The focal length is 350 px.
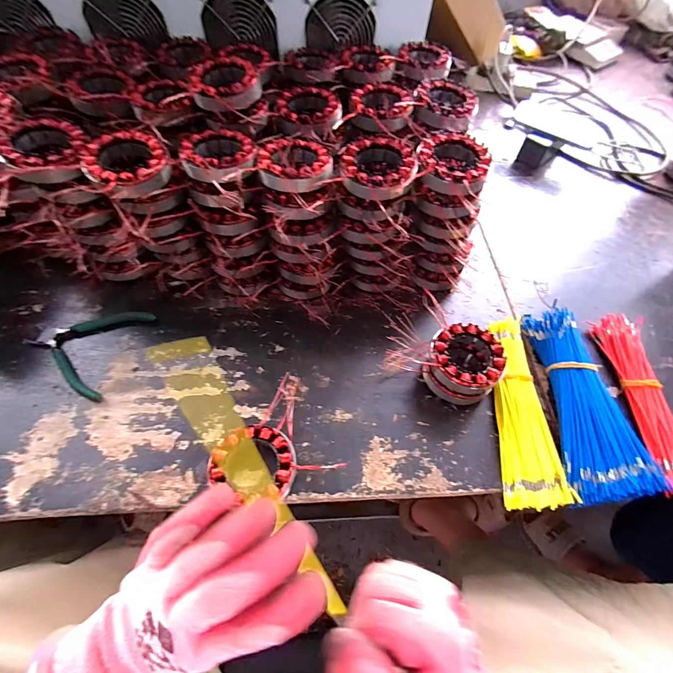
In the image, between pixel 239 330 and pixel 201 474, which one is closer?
pixel 201 474

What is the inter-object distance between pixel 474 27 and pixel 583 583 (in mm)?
1113

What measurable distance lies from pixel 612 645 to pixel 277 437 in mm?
413

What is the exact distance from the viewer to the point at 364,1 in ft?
1.797

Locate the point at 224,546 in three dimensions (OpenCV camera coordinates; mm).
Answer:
(-54, 101, 165)

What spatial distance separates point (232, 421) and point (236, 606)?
0.864 ft

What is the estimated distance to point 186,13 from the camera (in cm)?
53.3

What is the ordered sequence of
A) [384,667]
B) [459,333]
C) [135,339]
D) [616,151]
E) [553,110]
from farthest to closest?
[553,110]
[616,151]
[135,339]
[459,333]
[384,667]

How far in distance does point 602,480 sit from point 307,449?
0.327 m

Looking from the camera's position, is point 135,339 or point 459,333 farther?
point 135,339

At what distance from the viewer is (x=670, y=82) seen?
3.143 ft

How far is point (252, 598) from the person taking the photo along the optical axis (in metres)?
0.164

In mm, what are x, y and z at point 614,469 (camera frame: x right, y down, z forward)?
(305, 146, 376)

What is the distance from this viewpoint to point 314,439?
1.338 feet

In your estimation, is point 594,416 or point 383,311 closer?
point 594,416

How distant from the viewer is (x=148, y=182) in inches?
15.16

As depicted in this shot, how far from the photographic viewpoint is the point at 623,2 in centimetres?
103.9

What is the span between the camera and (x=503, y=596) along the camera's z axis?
419 mm

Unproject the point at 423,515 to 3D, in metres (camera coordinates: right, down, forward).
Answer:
(0.170, 0.352, 0.674)

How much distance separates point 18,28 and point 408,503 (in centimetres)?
101.9

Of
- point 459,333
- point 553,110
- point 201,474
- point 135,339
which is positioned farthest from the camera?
point 553,110

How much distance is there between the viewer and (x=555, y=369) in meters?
0.447

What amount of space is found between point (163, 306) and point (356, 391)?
0.991ft
